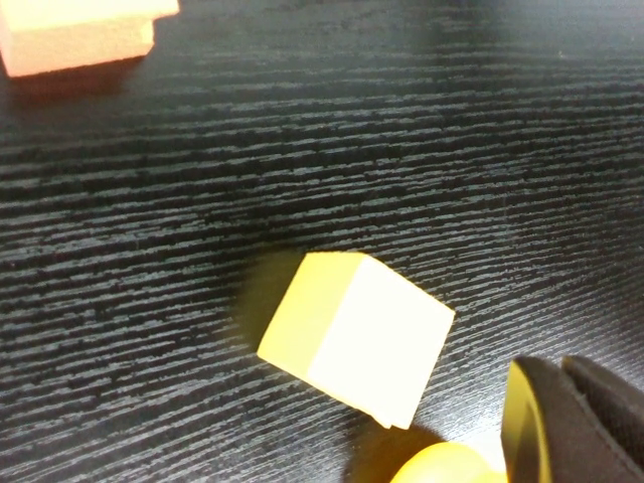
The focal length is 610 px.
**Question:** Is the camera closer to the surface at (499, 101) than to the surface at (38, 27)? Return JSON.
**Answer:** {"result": false}

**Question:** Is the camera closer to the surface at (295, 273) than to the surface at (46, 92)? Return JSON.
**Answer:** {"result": false}

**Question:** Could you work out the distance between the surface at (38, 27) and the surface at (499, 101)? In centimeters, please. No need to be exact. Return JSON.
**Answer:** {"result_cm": 17}

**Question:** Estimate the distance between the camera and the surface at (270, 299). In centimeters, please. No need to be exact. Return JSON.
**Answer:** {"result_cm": 19}

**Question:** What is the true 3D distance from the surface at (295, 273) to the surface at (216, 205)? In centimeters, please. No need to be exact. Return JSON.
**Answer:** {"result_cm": 3}

